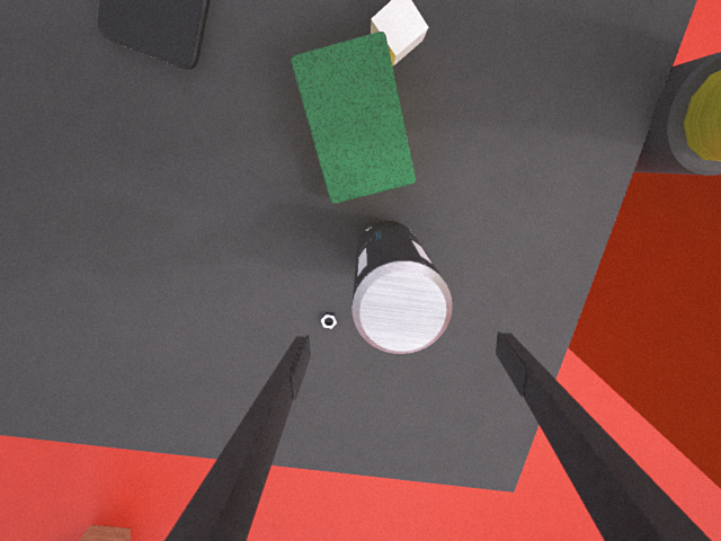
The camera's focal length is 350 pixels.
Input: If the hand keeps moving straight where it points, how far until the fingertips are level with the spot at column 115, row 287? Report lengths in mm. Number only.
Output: 129
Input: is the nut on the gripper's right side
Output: No
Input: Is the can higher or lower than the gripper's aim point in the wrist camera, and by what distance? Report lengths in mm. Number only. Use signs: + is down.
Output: -28
